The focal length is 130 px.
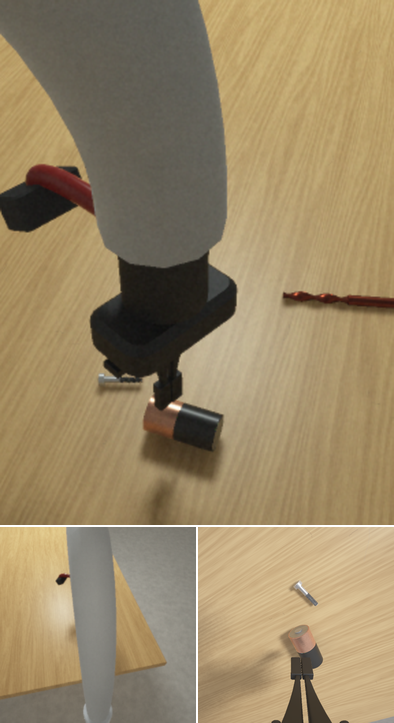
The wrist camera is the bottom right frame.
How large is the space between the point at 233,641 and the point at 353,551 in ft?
0.56

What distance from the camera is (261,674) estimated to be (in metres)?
0.20

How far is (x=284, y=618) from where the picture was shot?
157 mm

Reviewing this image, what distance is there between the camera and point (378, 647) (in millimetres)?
182

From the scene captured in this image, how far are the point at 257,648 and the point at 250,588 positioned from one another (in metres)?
0.08

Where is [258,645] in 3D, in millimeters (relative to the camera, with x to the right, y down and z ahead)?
(-51, 27, 175)

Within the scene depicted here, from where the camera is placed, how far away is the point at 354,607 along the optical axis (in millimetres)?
153

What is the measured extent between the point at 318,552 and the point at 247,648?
0.14 meters

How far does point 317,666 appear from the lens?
161 mm

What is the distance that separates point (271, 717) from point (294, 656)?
16.2 cm

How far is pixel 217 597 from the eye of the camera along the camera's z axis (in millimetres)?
143

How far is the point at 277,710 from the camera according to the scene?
9.69 inches

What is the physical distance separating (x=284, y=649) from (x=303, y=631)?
0.05 meters

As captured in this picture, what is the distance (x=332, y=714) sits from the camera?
0.26 m

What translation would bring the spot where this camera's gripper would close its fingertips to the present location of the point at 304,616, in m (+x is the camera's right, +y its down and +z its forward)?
(0.006, -0.046, 0.022)

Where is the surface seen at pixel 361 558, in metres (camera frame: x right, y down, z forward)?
(0.063, -0.064, 0.130)

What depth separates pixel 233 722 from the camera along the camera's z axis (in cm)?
26.3

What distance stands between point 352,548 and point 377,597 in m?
0.06

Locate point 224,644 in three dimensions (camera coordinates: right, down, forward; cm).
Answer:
(-9.6, 2.7, 17.3)
